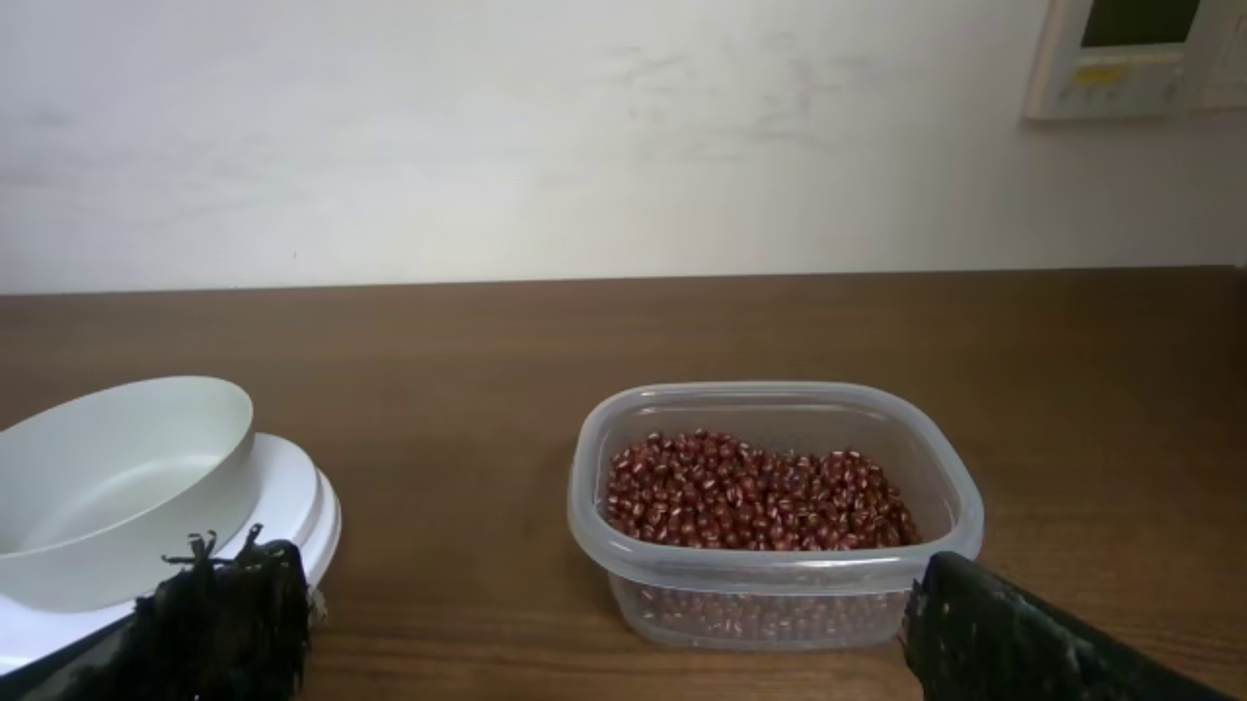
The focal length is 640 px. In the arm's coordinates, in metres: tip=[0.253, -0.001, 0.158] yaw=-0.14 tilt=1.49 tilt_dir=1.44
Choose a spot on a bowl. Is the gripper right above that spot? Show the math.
Bowl: pixel (733, 600)
Where the gripper would land: below the picture
Error right in the picture ~ 0.036 m
Error up in the picture ~ 0.098 m
Picture right, in the arm's axes = (cos(yaw), sin(yaw)) = (cos(-0.14), sin(-0.14)) = (0.990, -0.140)
Picture up, in the arm's axes = (-sin(yaw), cos(yaw)) = (0.140, 0.990)
Move = error right * picture right + error up * picture up = 0.036 * (0.990, -0.140) + 0.098 * (0.140, 0.990) = (0.049, 0.092) m
New position = tip + move = (0.253, -0.001) + (0.049, 0.092) = (0.302, 0.091) m
Length of the move = sqrt(0.049**2 + 0.092**2) = 0.104 m
Lined up (within 0.02 m)? 0.104 >= 0.02, so no
